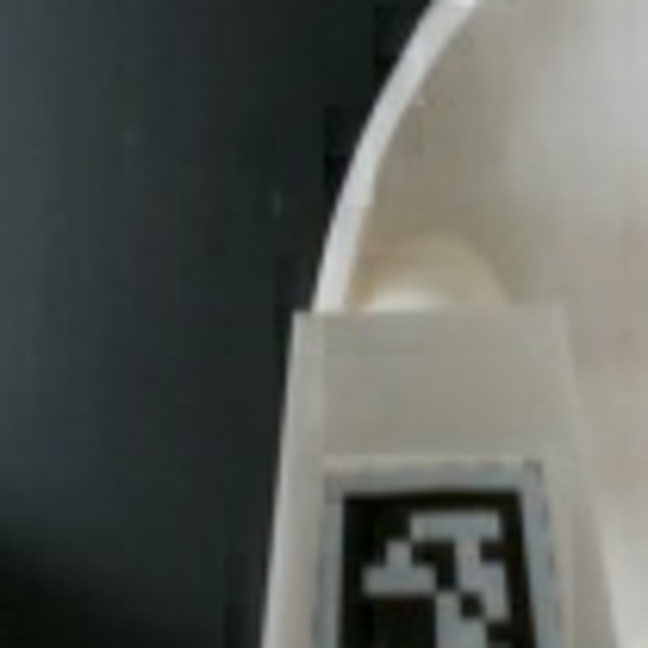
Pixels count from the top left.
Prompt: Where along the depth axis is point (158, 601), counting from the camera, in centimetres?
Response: Around 19.5 cm.

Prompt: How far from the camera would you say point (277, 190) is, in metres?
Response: That's 0.177 m.

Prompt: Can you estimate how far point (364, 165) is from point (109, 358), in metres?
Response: Somewhere around 0.058 m.

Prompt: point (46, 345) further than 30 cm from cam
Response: no

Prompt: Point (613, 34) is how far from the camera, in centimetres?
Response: Maybe 15.6 cm.

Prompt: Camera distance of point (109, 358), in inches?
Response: Looks like 7.4 in.

